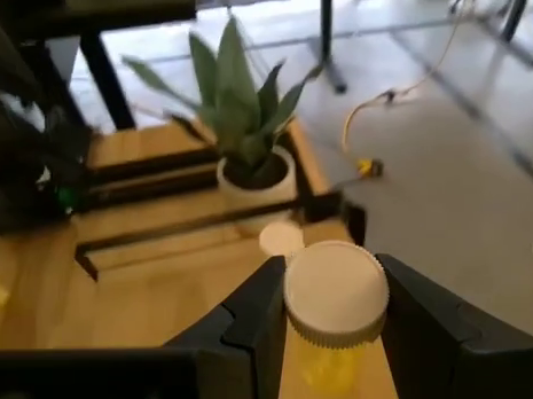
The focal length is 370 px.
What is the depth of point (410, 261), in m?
1.448
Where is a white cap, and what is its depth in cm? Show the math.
Pixel: (282, 239)
Edges: (259, 237), (303, 237)
Size in pixels = 303 - 259 = 44 px
True size ≈ 2.6 cm
Distance from the camera = focal length × true size / size in pixels = 370 × 2.6 / 44 = 21.9 cm
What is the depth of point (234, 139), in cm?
40.2
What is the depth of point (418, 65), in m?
2.465
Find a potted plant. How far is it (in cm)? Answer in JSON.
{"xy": [240, 115], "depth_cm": 40.7}
